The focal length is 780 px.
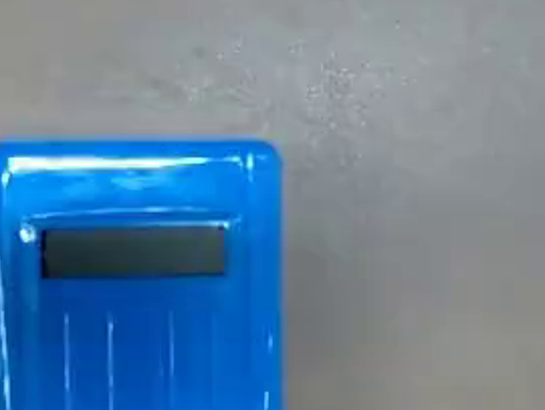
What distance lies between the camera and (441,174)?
0.557ft

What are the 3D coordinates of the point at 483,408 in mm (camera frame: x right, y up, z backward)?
(44, -43, -172)

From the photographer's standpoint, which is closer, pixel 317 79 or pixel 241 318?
pixel 241 318

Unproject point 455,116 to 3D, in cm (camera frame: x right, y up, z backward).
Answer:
(3.8, 1.9, -17.0)

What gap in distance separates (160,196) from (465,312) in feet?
0.261

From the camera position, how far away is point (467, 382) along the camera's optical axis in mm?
171

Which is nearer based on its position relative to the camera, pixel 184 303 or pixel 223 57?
pixel 184 303

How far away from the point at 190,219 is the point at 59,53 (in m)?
0.057

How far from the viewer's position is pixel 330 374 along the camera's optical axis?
166 mm

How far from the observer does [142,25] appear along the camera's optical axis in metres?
0.160

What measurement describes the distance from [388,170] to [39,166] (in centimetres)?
7.8

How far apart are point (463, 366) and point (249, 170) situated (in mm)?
75

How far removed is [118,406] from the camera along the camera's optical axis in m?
0.124

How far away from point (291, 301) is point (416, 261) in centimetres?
2.8

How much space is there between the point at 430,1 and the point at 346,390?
8.4 cm

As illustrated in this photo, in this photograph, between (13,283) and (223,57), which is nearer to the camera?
(13,283)

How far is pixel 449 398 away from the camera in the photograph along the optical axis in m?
0.171

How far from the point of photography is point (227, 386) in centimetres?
12.7

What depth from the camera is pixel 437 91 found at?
0.170 m

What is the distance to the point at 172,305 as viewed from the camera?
124 millimetres

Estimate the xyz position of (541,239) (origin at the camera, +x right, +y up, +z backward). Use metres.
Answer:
(0.057, -0.007, -0.173)
